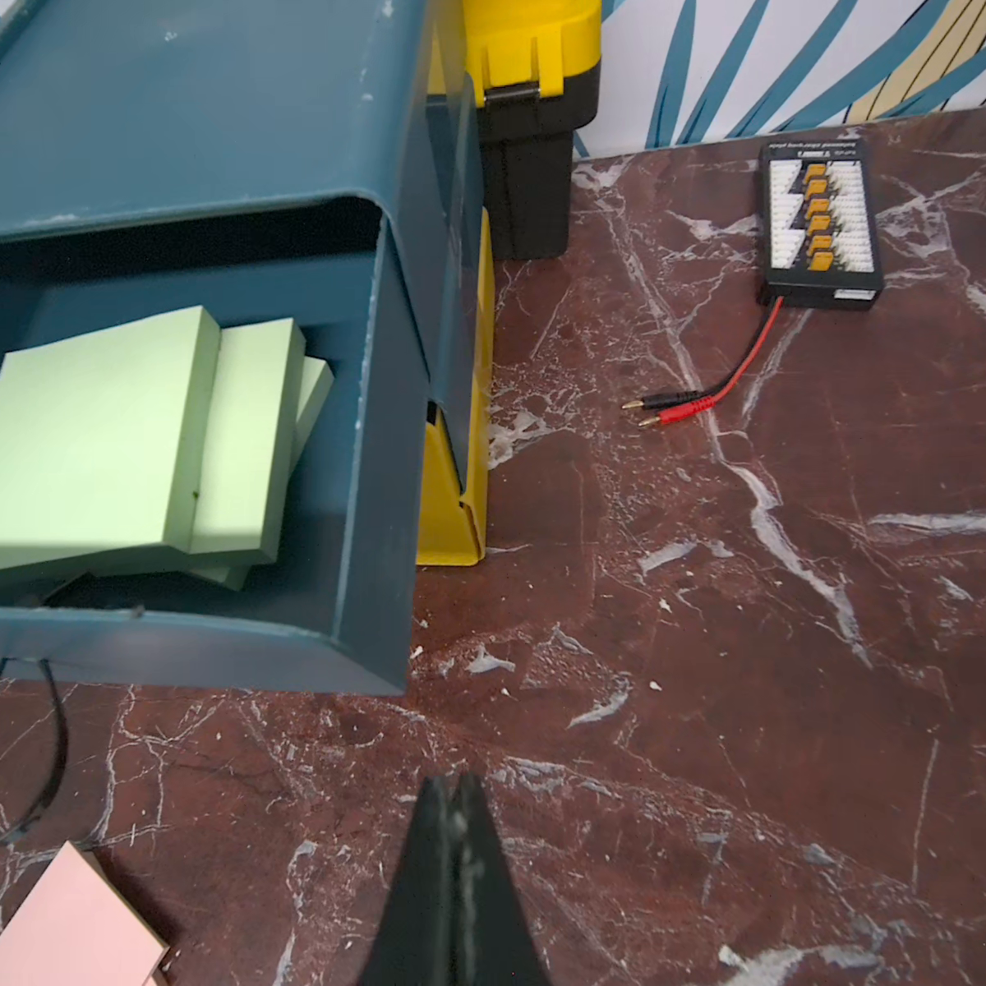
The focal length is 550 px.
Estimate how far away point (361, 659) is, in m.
0.11
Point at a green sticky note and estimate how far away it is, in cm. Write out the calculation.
Pixel: (89, 457)
Edge pixels: (60, 575), (92, 332)
Span in the image = sqrt((92 - 60)^2 + (575 - 332)^2) = 245 px
Actual span: about 7.8 cm
Distance = focal length * actual span / span in the image = 550 * 7.8 / 245 = 17.5 cm
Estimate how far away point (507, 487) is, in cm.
34.6
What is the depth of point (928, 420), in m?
0.32
